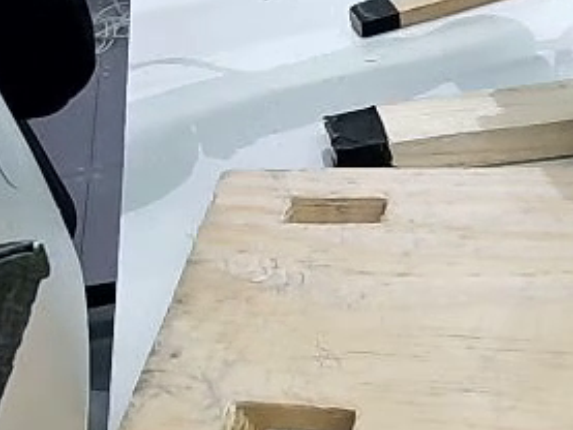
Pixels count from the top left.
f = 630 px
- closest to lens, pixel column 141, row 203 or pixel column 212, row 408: Pixel column 212, row 408.
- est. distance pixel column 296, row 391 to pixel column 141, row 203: 0.150m.
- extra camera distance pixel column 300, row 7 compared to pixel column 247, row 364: 0.229m.
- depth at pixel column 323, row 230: 0.234m.
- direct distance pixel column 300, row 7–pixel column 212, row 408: 0.309m.
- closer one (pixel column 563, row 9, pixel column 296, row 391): Pixel column 296, row 391.
